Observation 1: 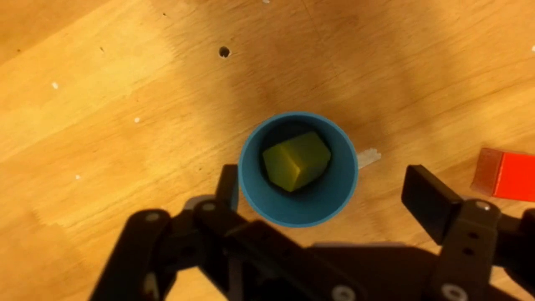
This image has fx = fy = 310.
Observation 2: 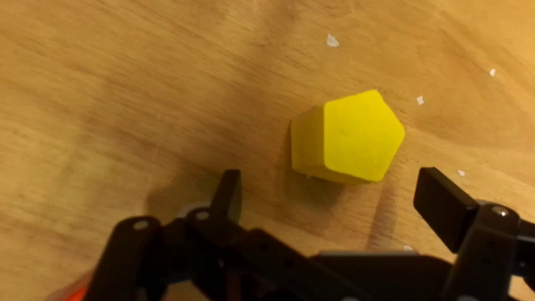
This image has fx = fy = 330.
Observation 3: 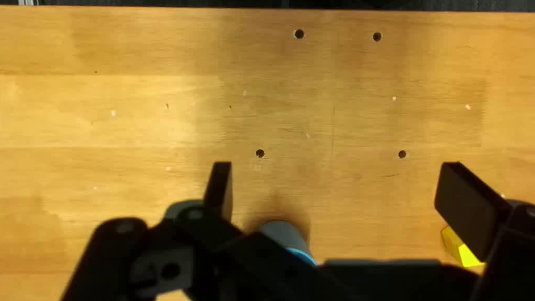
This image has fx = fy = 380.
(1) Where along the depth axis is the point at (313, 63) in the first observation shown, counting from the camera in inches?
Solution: around 10.9 inches
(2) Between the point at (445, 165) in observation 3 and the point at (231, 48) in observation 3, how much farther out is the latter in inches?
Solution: around 9.5 inches
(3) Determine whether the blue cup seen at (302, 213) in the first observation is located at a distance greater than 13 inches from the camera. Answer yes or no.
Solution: no
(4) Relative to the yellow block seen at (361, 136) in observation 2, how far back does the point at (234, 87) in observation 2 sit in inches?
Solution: around 1.4 inches
